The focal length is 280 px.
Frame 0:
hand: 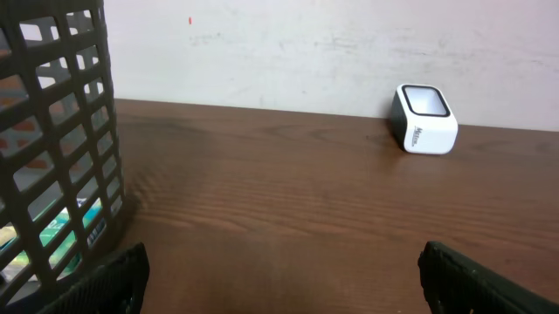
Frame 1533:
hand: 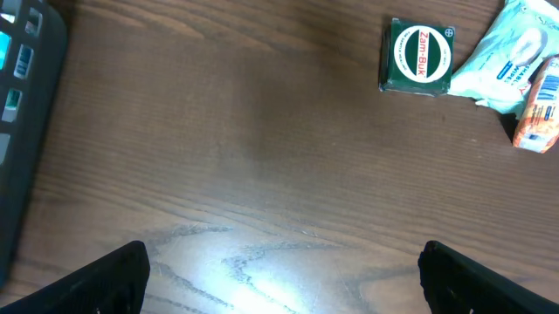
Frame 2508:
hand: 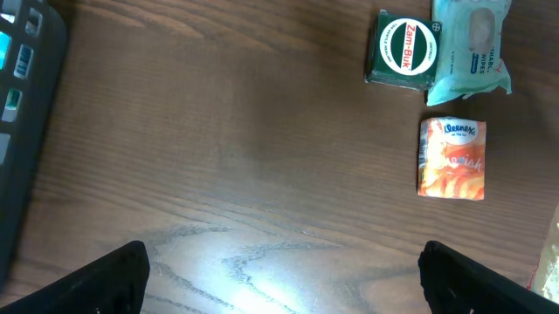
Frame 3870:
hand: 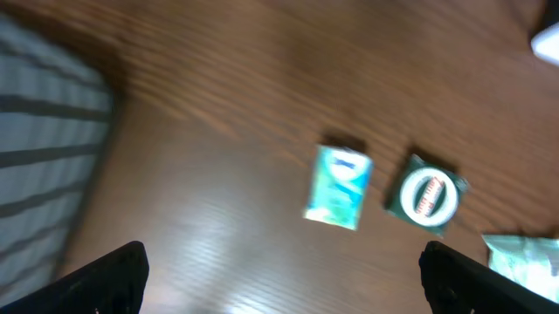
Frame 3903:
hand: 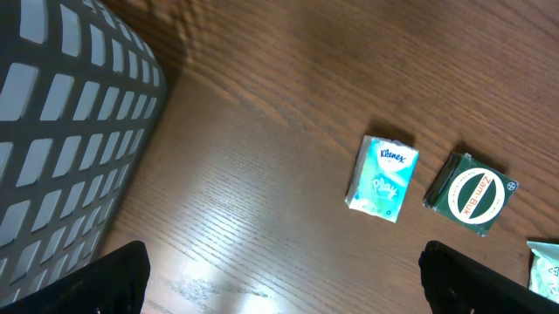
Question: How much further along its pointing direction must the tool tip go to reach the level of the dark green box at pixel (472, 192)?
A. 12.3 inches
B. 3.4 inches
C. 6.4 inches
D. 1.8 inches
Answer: C

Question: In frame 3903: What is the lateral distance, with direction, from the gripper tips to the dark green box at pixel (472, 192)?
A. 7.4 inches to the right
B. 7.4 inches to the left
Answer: A

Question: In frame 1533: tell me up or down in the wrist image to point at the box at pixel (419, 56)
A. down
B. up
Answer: B

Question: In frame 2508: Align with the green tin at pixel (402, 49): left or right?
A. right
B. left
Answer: A

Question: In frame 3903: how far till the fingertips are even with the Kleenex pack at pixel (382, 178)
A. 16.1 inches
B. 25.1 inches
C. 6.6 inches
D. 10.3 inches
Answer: C

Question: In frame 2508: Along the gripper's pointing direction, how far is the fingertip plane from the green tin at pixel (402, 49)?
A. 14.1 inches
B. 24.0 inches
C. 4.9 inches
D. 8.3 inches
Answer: D

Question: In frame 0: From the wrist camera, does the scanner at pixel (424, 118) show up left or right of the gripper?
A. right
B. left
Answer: A

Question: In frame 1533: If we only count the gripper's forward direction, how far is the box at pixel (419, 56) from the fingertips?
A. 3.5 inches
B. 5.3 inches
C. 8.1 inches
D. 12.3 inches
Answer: C

